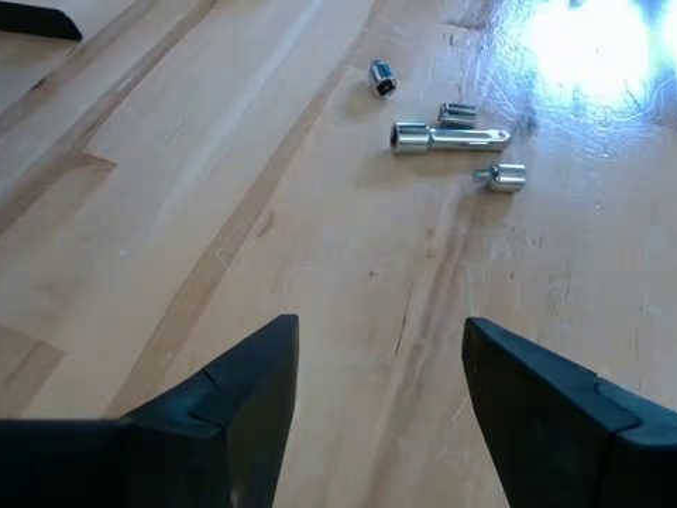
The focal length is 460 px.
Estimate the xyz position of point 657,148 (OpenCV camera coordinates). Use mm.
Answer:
(200, -66, 289)

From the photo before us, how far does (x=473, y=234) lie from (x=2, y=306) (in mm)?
229

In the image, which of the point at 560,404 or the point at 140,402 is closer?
the point at 560,404

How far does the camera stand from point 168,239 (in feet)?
0.744

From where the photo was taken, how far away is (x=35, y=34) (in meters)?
0.314

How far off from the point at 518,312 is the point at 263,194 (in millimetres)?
143

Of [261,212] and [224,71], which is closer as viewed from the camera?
[261,212]

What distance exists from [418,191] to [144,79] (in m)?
0.193

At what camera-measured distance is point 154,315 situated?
0.204 m

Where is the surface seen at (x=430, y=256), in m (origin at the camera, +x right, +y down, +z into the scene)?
(0.046, 0.001, 0.232)

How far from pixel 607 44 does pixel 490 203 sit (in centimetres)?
20.7

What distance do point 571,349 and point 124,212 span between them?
0.749ft

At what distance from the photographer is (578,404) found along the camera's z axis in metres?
0.064

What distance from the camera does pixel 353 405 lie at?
0.615 feet

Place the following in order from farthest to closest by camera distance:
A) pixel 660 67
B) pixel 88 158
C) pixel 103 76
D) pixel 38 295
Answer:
pixel 660 67
pixel 103 76
pixel 88 158
pixel 38 295

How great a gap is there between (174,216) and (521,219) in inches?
7.28

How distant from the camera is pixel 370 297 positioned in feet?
0.710

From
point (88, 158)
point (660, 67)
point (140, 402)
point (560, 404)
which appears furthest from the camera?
point (660, 67)

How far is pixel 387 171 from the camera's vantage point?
26.3 centimetres

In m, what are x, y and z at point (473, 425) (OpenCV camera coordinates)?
(0.055, 0.070, 0.186)

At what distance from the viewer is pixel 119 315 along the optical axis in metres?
0.202

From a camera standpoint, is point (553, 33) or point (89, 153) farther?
point (553, 33)

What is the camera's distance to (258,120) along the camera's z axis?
280 mm
